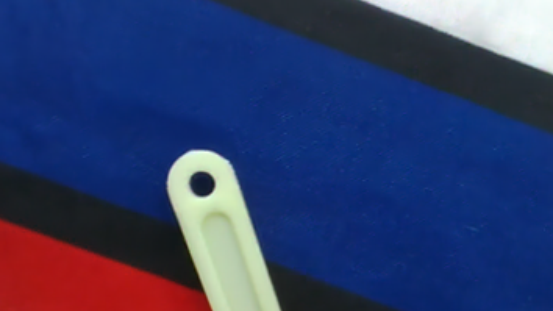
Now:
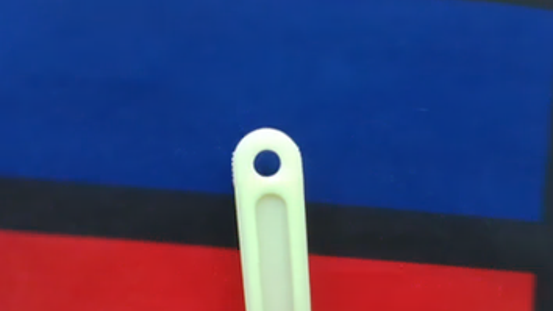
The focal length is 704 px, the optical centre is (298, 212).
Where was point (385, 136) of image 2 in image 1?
[430, 246]
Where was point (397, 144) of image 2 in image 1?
[440, 257]
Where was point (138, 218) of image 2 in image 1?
[172, 258]
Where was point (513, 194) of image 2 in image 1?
out of view
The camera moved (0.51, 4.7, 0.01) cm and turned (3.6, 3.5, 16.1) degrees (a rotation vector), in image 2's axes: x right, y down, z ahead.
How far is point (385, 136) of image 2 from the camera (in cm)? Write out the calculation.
In image 1: (430, 246)
Lens distortion: small
Corrected for the turn = (430, 246) rotated by (-3.6, -3.5, -16.1) degrees = (397, 258)
Shift in y = 258 - 136 = 122 px
Pixels from centre = 258 - 212 = 46 px
Depth = (focal length * move down - pixels from centre * move ahead) / shift = (704 * 4.7 - 46 * 0.01) / 122 = (3308.8 - 0.46) / 122 = 3308.34 / 122 = 27.1 cm
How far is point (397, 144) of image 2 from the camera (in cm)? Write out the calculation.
In image 1: (440, 257)
Lens distortion: small
Corrected for the turn = (440, 257) rotated by (-3.6, -3.5, -16.1) degrees = (410, 265)
Shift in y = 265 - 144 = 121 px
Pixels from centre = 265 - 212 = 53 px
Depth = (focal length * move down - pixels from centre * move ahead) / shift = (704 * 4.7 - 53 * 0.01) / 121 = (3308.8 - 0.53) / 121 = 3308.27 / 121 = 27.3 cm
